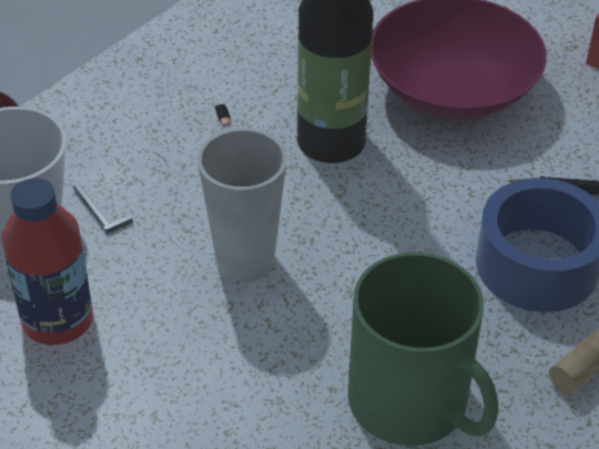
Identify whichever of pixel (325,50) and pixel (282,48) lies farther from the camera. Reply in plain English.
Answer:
It's pixel (282,48).
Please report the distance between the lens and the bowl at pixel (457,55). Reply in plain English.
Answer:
It's about 121.4cm away.
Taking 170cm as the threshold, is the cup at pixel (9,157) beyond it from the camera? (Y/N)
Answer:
N
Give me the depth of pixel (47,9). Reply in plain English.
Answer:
Estimated at 226.8cm.
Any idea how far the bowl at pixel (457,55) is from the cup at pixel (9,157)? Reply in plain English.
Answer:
Looks like 42.1cm.
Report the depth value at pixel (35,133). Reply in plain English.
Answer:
106.0cm from the camera.
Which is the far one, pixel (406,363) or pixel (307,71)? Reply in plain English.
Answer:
Pixel (307,71) is the farther one.
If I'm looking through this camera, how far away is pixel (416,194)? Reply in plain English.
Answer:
109.6cm.
